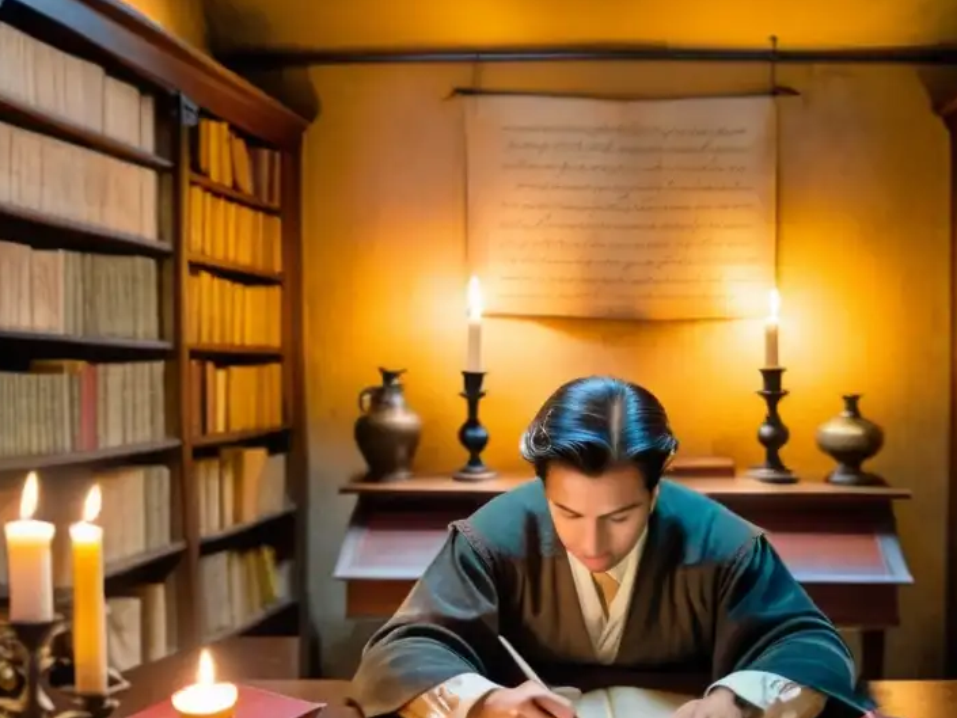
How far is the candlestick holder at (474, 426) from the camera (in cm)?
318.9
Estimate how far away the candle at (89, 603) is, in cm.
102.1
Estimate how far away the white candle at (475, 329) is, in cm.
315.2
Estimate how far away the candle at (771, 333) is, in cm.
316.8
